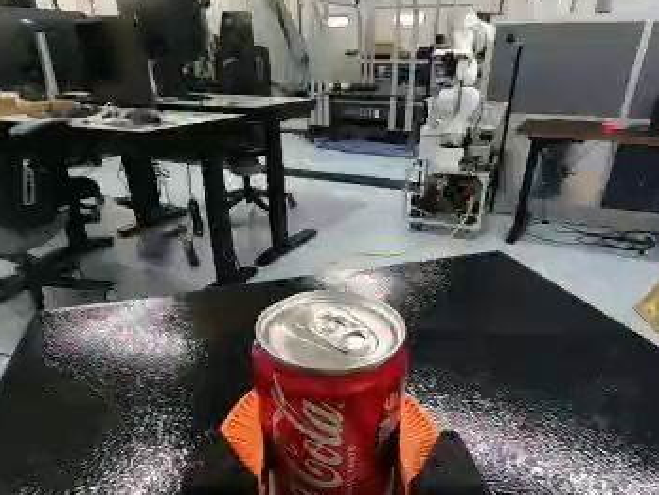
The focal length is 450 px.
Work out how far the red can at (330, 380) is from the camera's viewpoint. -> Maybe 13.8 cm.
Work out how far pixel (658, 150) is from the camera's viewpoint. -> Maybe 287.3 cm.
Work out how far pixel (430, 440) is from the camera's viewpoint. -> Maybe 15.2 cm.
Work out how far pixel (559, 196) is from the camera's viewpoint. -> Maybe 324.9 cm.
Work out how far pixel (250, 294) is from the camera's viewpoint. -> Maybe 42.7 cm.
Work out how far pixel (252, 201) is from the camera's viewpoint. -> Maybe 338.9 cm.
